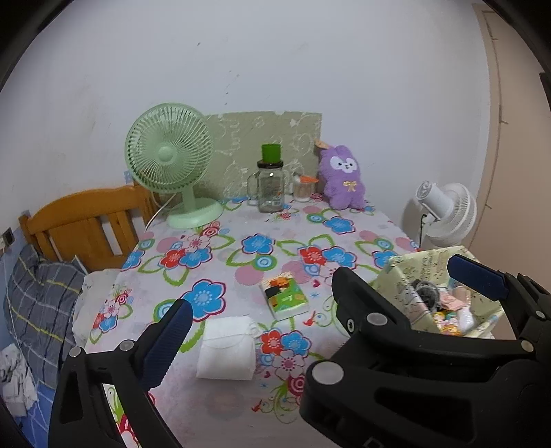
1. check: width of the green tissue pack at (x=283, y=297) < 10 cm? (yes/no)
yes
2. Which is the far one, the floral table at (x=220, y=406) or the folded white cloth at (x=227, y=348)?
the folded white cloth
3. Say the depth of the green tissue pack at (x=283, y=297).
about 30.4 cm
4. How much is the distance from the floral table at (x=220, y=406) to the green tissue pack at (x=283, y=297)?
about 17.9 cm
